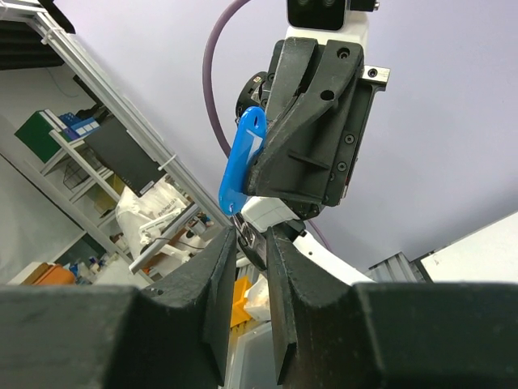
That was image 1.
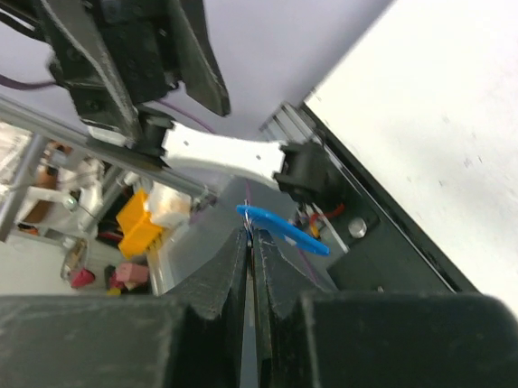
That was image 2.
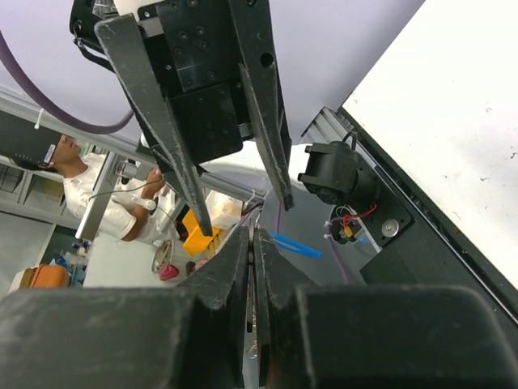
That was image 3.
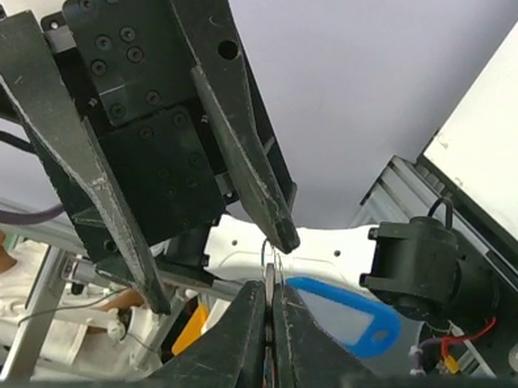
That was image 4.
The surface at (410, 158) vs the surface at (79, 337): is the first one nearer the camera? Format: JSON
{"result": true}
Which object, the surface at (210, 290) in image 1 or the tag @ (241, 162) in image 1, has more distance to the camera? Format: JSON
{"result": "tag @ (241, 162) in image 1"}
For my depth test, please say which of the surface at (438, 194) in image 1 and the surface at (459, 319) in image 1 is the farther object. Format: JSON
{"result": "surface at (438, 194) in image 1"}
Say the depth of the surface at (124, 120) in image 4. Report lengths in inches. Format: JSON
{"result_in": 8}
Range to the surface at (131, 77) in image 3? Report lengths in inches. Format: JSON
{"result_in": 7}
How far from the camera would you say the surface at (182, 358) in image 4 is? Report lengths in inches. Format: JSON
{"result_in": 3}
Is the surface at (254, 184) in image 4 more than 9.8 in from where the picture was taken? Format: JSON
{"result": false}
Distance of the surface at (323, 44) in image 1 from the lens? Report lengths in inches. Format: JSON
{"result_in": 8}
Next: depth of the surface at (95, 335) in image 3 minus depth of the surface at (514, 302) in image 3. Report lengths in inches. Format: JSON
{"result_in": -13}
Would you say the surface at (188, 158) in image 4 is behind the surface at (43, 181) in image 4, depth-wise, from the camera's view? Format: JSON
{"result": false}
